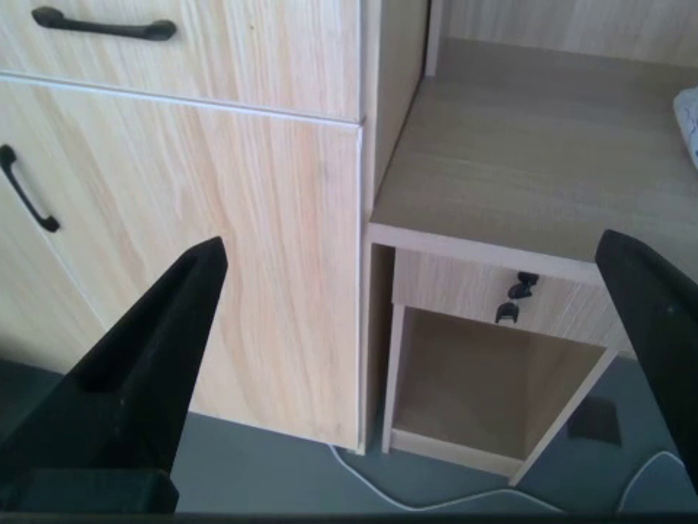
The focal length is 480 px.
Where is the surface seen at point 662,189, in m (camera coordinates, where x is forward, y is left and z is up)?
(0.510, -0.339, 0.078)

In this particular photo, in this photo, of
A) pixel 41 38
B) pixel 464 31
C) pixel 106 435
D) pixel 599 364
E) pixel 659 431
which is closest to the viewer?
pixel 106 435

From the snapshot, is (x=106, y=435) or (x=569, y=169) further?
(x=569, y=169)

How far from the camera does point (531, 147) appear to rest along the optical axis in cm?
56.3

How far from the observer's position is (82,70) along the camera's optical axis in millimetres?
452

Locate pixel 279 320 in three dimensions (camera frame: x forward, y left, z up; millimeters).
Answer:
(666, 96, -83)

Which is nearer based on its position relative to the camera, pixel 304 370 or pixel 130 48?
pixel 130 48

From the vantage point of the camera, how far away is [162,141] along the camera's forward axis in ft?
1.594

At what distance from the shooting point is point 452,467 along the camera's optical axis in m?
0.978

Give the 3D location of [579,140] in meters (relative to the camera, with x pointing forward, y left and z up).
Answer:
(0.572, -0.277, 0.145)

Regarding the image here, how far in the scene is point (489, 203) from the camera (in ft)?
1.644

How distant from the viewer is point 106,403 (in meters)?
0.079

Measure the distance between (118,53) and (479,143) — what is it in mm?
385

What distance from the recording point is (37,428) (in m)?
0.074

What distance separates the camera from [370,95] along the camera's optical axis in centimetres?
40.3

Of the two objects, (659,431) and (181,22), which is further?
(659,431)

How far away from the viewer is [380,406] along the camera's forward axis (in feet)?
3.162

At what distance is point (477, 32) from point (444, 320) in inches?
22.40

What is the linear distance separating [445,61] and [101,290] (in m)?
0.623

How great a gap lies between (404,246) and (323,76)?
0.187 meters

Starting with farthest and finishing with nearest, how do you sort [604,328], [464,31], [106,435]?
[464,31]
[604,328]
[106,435]

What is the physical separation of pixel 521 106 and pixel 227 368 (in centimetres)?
61.5

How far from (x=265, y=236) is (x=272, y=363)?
28.9 cm
